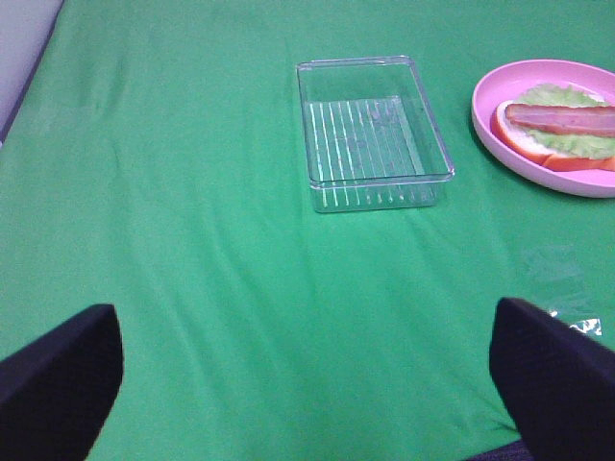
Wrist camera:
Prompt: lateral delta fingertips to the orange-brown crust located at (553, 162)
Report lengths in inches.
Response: Right 10.0 inches

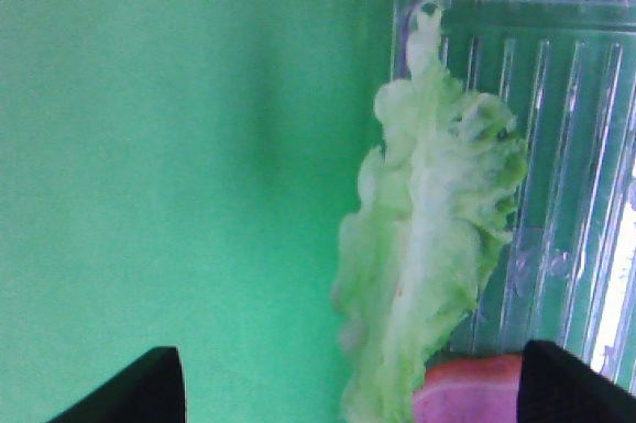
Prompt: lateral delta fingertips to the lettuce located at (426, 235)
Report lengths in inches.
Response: Right 1.1 inches

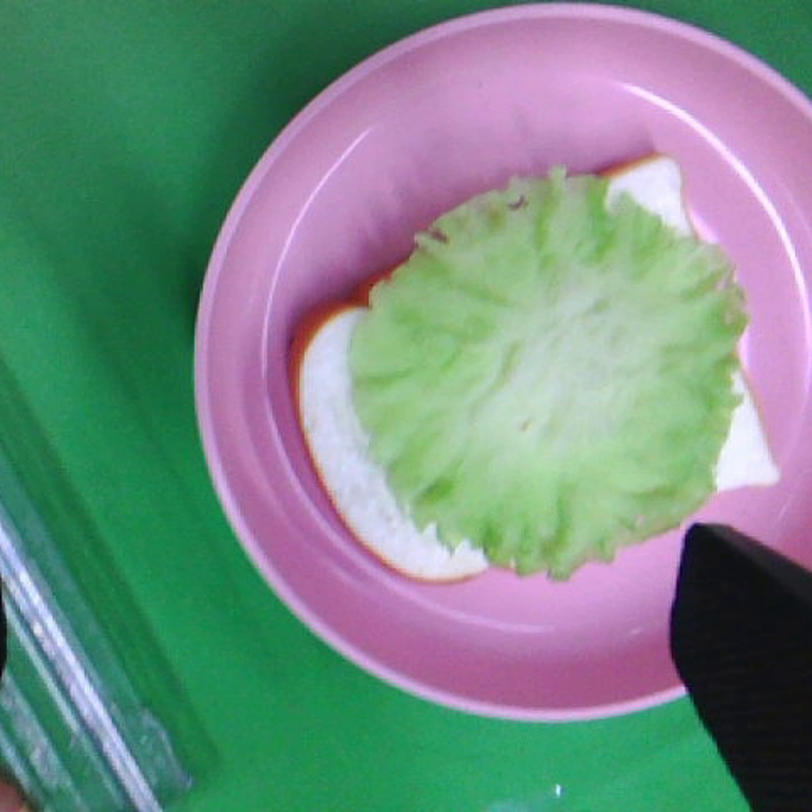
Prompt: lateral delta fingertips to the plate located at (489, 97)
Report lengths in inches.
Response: Right 1.8 inches

